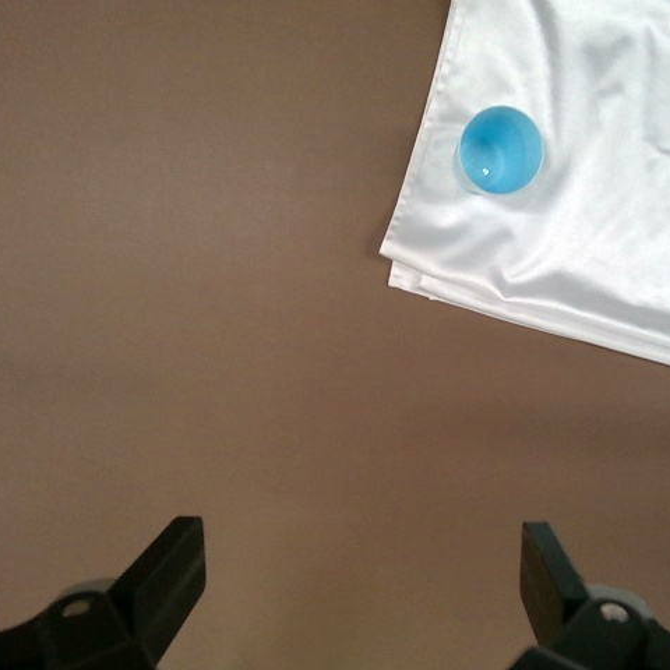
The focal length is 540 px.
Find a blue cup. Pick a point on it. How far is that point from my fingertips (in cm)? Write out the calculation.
Where the fingertips would meet: pixel (364, 545), depth: about 16.4 cm
Blue cup: pixel (500, 147), depth: about 50.0 cm
Ahead = object depth - fingertip depth = 50.0 - 16.4 = 33.6 cm
Right of the fingertips: about 10.5 cm
Down from the fingertips: about -24.2 cm
Total distance = sqrt(ahead^2 + right^2 + down^2) = sqrt(33.6^2 + 10.5^2 + (-24.2)^2) = 42.7 cm
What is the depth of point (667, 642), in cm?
10.3
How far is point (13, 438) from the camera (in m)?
0.60
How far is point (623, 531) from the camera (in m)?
0.61
